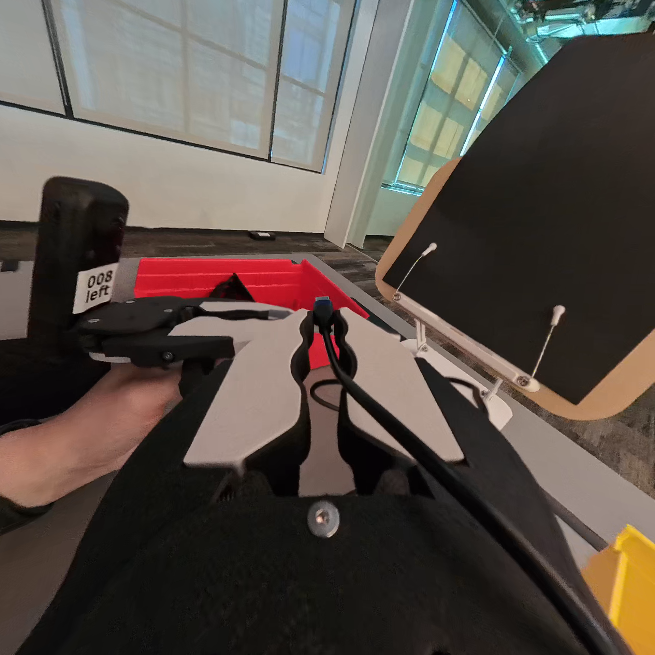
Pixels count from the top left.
Prompt: Say the depth of the surface at (515, 459).
Response: The camera is 6.4 centimeters from the surface at (515, 459).

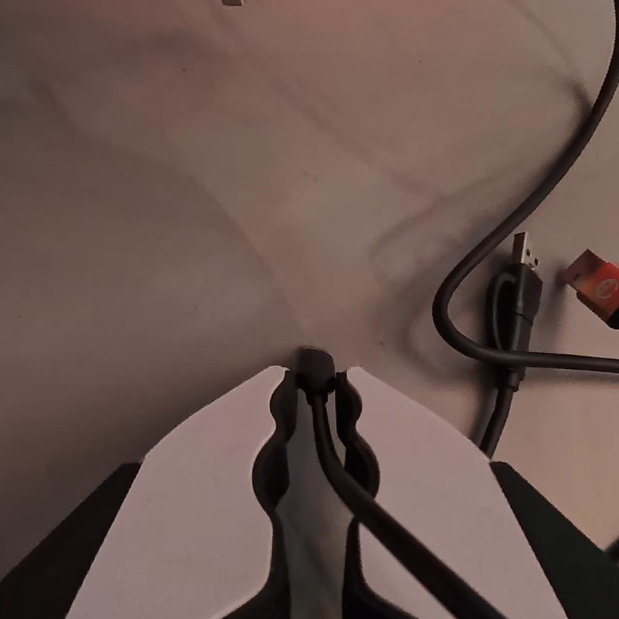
Prompt: Say the depth of the surface at (515, 447).
Response: The camera is 15.9 centimeters from the surface at (515, 447).

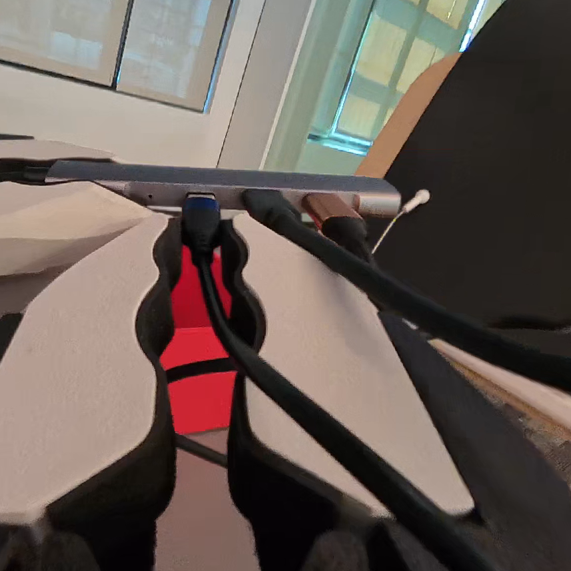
Prompt: Say the depth of the surface at (31, 9).
Response: The camera is 252.2 centimeters from the surface at (31, 9).

